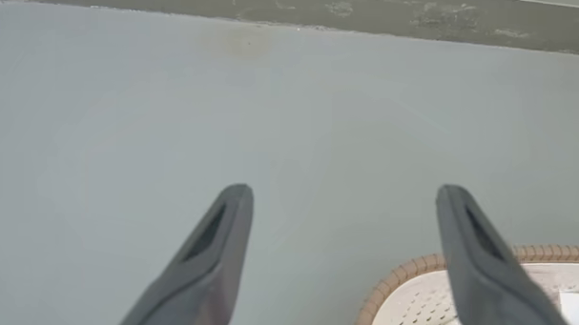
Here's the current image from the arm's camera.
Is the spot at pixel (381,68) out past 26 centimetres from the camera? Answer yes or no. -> yes
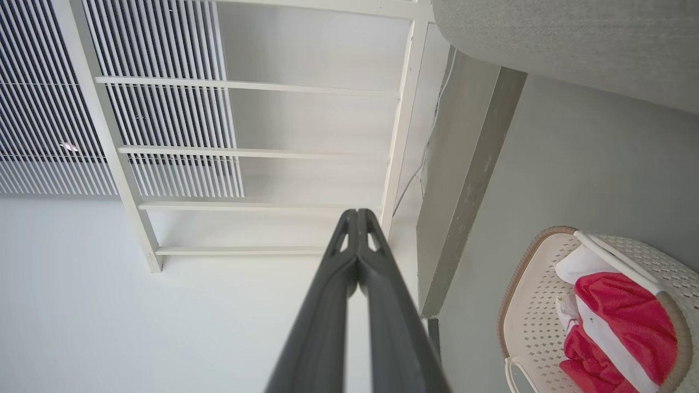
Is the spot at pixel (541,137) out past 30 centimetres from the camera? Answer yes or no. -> yes
